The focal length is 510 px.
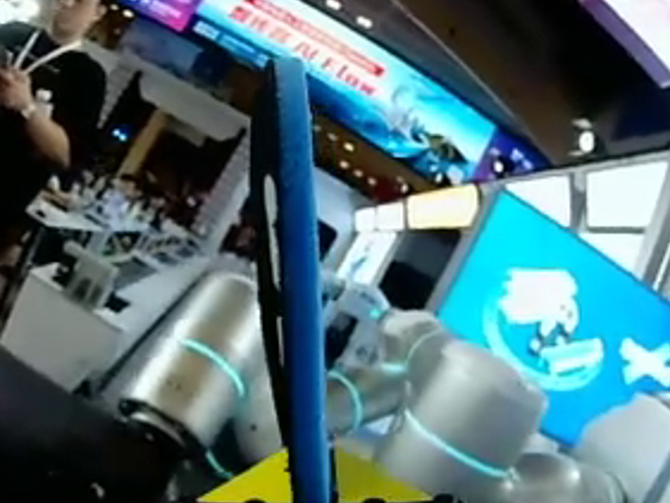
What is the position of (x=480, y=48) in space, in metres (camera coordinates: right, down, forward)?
(1.650, -2.286, 5.220)

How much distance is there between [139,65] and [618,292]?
704.6 cm

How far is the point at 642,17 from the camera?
5.768 ft

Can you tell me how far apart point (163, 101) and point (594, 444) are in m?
7.220

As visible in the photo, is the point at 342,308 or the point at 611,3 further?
the point at 342,308

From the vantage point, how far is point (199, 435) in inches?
15.41

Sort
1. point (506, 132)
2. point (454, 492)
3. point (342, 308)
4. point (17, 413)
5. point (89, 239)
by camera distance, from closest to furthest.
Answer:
1. point (454, 492)
2. point (17, 413)
3. point (342, 308)
4. point (89, 239)
5. point (506, 132)

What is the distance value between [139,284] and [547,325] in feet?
10.513

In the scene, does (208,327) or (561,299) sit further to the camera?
(561,299)

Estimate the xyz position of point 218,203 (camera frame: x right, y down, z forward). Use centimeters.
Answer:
(-162.3, -66.5, 688.5)

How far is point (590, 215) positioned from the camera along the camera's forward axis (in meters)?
3.715

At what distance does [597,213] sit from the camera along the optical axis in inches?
142.80

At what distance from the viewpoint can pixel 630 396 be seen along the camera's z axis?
5.199 ft

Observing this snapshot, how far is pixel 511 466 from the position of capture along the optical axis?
0.433 m

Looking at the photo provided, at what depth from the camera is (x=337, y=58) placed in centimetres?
665.5

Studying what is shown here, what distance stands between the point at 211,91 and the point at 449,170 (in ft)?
11.670

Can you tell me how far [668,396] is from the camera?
0.515 metres

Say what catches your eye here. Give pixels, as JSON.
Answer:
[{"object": "insole", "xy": [296, 268]}]
